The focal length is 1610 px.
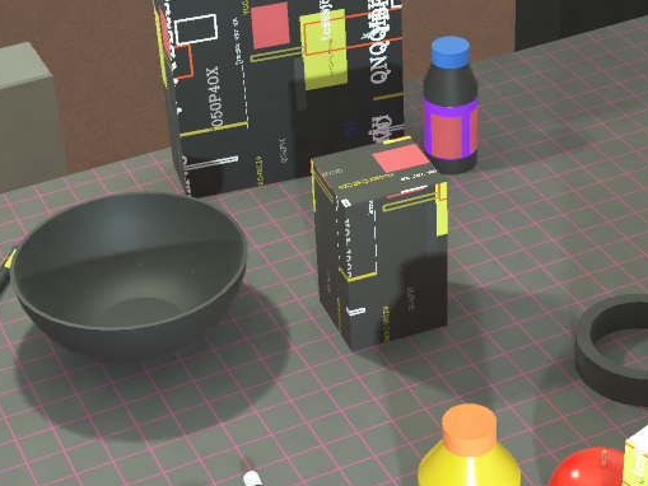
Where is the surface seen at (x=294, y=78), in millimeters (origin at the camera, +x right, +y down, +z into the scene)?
(-23, -130, 1279)

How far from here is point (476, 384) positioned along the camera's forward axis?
3.633ft

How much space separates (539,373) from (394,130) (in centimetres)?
29.9

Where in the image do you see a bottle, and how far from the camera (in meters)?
(451, 107), 1.289 meters

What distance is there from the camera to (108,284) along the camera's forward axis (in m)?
1.206

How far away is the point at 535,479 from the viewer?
1029 millimetres

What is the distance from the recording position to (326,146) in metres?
1.323

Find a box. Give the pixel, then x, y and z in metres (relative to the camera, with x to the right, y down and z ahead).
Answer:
(381, 242), at (0.039, 0.000, 1.099)

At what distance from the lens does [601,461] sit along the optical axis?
0.952 m

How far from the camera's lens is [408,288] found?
112.9 cm

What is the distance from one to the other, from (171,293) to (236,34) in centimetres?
20.7

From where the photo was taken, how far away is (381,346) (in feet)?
3.762

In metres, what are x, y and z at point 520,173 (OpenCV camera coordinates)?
(0.161, -0.057, 1.323)

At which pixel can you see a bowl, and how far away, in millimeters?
[130, 275], 1211 millimeters

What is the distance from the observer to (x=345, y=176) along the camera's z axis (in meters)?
1.101

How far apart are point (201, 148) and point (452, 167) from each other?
0.675ft
